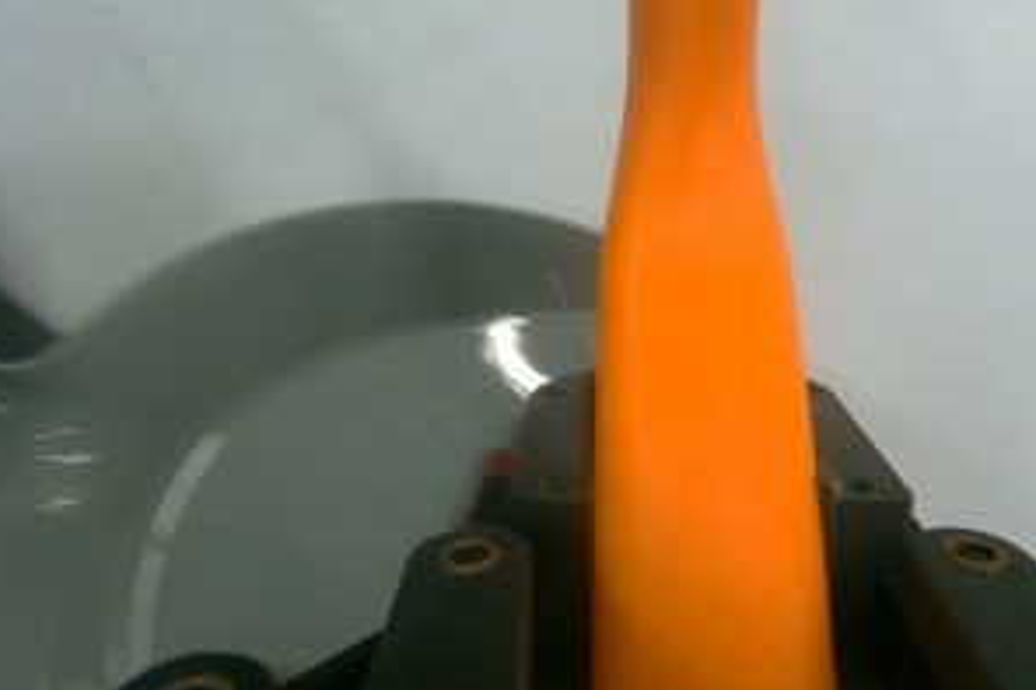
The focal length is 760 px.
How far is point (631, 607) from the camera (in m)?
0.07
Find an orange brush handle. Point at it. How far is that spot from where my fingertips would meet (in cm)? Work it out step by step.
Where the fingertips would meet: at (667, 450), depth ≈ 11.2 cm
Orange brush handle: at (715, 681), depth ≈ 7.0 cm
Forward = object depth - fingertip depth = 7.0 - 11.2 = -4.2 cm
Right of the fingertips ≈ 0.1 cm
Down from the fingertips ≈ 1.8 cm
Straight-line distance = √(forward² + right² + down²) = √((-4.2)² + 0.1² + 1.8²) = 4.6 cm
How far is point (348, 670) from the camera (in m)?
0.07
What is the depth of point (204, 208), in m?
0.24
